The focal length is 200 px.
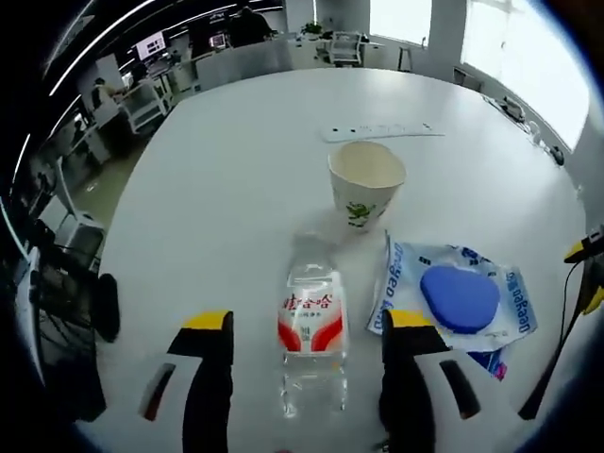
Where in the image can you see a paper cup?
(365, 181)

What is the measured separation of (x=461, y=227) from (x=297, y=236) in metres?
0.22

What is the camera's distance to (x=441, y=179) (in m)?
0.26

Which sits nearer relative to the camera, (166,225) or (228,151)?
(166,225)

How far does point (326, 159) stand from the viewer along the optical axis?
0.29 metres

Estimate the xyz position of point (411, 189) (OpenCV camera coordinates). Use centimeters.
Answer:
(14.8, -5.0, 25.2)

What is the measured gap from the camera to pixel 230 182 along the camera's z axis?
274 millimetres

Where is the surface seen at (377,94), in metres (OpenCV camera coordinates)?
(0.198, -0.368, 0.456)

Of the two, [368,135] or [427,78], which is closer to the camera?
[368,135]

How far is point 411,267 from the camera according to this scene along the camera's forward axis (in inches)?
7.09

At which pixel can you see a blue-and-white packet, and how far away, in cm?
(401, 280), 17.0 cm

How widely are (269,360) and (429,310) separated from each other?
0.15m

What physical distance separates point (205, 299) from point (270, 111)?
15.90 inches

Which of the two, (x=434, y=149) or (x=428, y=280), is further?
(x=434, y=149)

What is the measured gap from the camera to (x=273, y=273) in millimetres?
197

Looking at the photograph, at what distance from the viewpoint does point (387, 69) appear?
2.33 metres

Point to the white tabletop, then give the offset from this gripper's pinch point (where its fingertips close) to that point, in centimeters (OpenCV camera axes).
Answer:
(236, 170), offset (-10.8, -13.4, 16.4)

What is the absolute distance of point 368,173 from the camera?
0.659 ft

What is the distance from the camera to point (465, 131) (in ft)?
1.20

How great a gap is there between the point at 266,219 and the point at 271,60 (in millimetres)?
855
